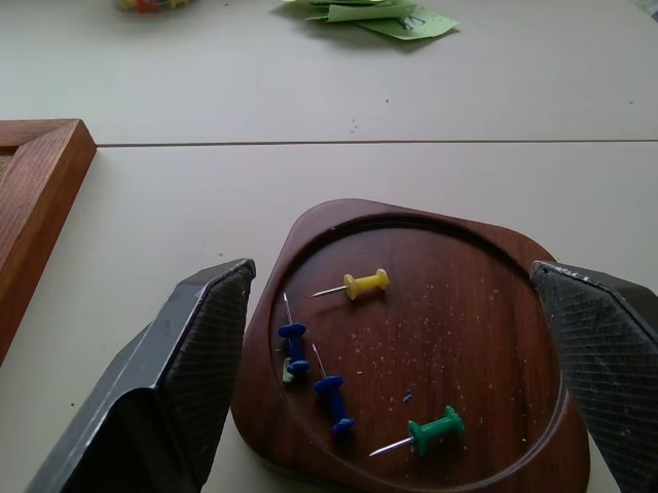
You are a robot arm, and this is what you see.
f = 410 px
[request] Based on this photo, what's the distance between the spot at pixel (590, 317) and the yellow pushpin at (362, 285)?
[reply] 6.9 cm
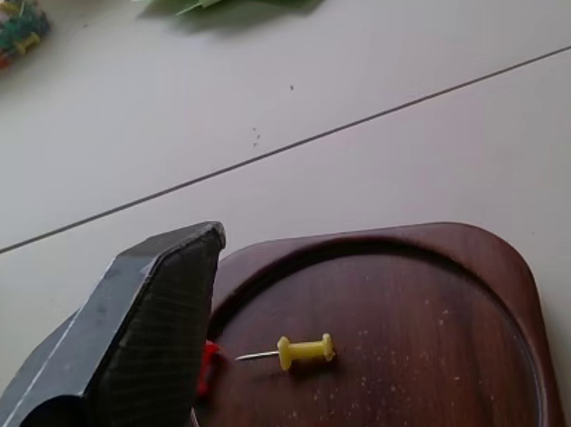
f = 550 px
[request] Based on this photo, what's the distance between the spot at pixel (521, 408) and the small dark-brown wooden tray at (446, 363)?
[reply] 2.0 cm
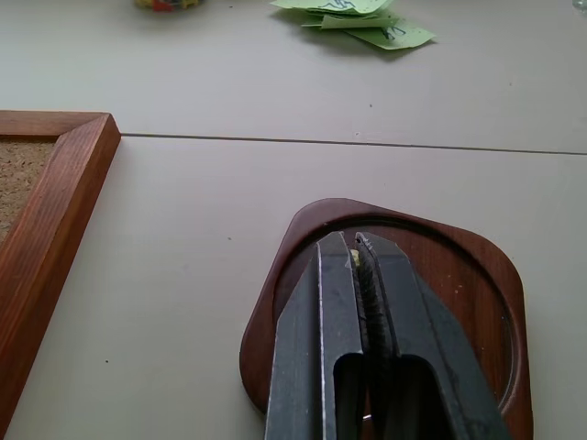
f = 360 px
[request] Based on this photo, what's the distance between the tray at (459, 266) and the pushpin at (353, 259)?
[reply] 8.0 cm
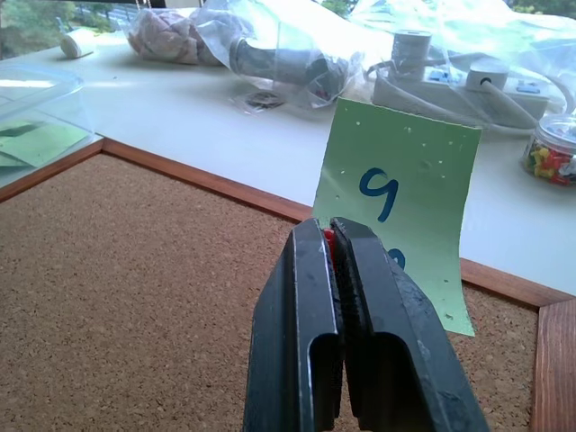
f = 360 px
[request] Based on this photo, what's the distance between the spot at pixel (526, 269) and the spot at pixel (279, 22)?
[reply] 40.0 cm
